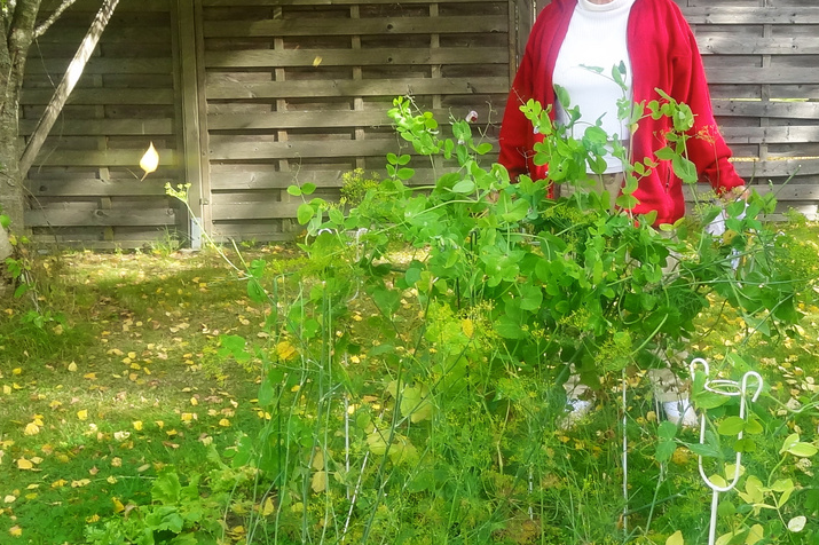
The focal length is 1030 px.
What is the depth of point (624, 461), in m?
2.227
